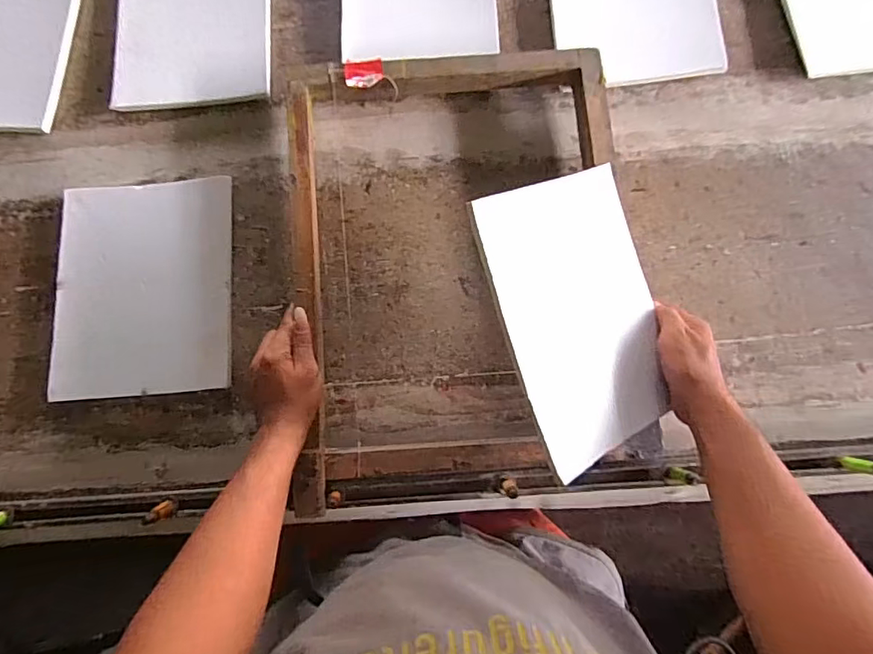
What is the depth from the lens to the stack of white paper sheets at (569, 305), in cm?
51.2
